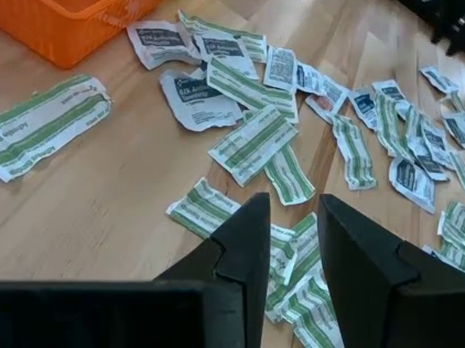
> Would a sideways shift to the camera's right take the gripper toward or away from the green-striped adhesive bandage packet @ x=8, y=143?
away from
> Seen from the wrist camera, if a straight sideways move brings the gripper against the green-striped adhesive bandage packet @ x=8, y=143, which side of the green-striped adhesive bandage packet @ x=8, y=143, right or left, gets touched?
right
